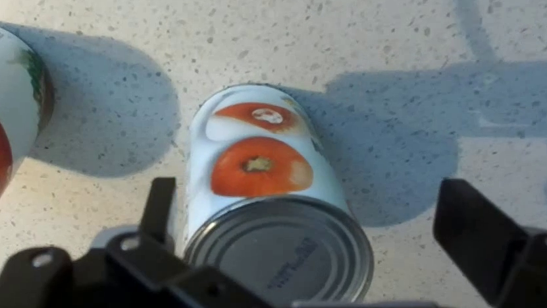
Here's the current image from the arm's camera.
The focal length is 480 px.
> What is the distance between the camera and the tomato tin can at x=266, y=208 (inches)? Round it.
7 inches
